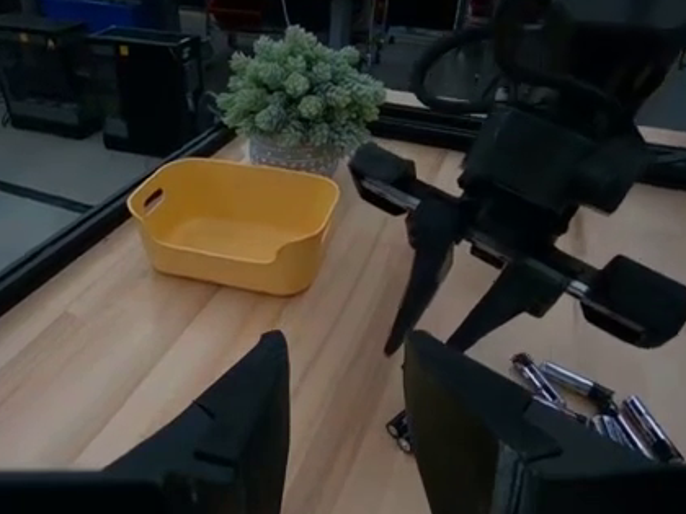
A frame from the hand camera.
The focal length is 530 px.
| the plant at 298,100 width (cm) | 9.8 |
| the black-and-copper Duracell battery at 665,447 or the yellow tray at 232,216 in front | black-and-copper Duracell battery |
| the plant at 298,100 depth value (cm) | 46.2 |
